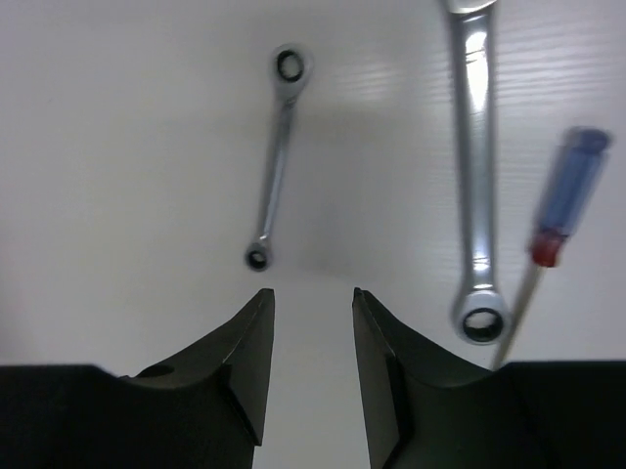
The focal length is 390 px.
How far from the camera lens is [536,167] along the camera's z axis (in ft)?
0.659

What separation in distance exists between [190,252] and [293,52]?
14.6 centimetres

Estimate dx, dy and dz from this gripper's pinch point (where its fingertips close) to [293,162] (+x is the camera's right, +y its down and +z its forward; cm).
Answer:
(-1.2, -6.6, 7.6)

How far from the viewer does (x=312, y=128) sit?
21.5cm

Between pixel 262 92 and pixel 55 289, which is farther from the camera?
pixel 55 289

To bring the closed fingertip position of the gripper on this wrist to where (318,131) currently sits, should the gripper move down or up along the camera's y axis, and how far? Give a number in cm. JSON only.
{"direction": "up", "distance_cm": 8.2}

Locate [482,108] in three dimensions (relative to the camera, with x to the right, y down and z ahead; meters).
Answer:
(0.080, -0.065, 0.189)

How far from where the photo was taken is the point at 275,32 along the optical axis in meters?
0.198

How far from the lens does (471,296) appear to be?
0.773 feet

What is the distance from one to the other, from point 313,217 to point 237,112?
75 millimetres

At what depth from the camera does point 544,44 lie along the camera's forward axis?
0.586ft

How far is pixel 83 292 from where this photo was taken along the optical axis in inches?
11.78

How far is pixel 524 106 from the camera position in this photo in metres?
0.191

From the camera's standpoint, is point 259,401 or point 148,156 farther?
point 148,156

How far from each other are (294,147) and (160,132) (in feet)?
0.275

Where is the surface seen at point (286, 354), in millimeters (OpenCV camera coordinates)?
(-25, 85, 285)

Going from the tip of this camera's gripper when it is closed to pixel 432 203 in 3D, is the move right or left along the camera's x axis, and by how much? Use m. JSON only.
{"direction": "right", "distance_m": 0.067}

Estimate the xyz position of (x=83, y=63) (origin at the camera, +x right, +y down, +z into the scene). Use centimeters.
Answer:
(-13.9, -10.4, 22.4)

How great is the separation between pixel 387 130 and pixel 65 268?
0.855 ft

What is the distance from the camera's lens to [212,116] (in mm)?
223

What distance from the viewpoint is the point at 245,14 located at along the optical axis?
0.197 meters

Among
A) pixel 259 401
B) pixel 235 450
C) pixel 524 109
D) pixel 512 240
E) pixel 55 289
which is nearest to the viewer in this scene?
pixel 235 450

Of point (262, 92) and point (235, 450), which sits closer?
point (235, 450)

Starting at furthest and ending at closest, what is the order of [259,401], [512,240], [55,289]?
[55,289] > [512,240] > [259,401]

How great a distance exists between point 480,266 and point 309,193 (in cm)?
11.0

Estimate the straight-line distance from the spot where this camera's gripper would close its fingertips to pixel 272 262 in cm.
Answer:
10.9

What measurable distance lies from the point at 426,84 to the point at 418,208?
2.64 inches
